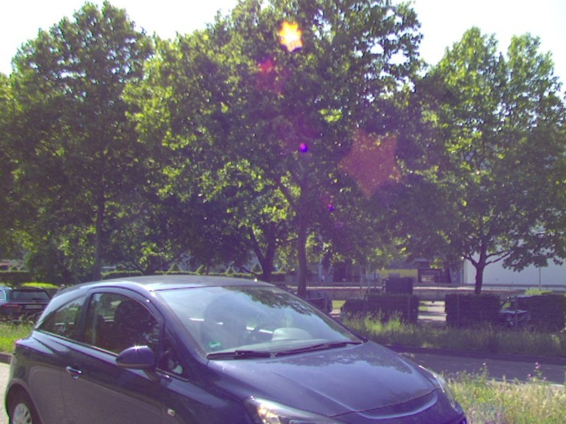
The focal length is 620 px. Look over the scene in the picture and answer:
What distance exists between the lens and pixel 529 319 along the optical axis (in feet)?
71.2

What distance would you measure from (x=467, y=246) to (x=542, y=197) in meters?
3.37

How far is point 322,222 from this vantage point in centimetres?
3388

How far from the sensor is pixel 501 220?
23.3 m

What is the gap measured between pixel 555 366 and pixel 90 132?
22.8 metres

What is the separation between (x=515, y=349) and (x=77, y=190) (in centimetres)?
2059

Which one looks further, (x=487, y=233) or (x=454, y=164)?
(x=487, y=233)

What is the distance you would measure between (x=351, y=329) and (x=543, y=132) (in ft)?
74.2

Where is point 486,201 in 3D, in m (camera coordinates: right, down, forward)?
(8.13, -0.43, 23.89)

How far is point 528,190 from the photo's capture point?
24640 mm

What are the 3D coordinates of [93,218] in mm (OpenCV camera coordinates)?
(-9241, 354, 32088)

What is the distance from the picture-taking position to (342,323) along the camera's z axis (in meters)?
4.49

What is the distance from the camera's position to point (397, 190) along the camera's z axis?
18.0 meters

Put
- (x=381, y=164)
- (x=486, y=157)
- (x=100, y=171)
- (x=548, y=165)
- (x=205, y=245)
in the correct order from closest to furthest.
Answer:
1. (x=381, y=164)
2. (x=548, y=165)
3. (x=486, y=157)
4. (x=100, y=171)
5. (x=205, y=245)

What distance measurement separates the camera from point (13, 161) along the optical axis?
28.4 meters

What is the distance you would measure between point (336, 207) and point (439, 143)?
17805 millimetres

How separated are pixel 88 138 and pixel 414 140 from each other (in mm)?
20840

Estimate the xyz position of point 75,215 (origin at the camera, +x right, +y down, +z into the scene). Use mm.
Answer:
(-10167, 247, 32386)

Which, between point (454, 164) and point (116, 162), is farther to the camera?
point (116, 162)

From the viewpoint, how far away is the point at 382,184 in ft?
57.7

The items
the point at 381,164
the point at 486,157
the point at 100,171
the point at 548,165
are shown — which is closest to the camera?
the point at 381,164

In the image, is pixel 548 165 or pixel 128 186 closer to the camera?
pixel 548 165

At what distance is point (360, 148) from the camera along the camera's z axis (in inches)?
708
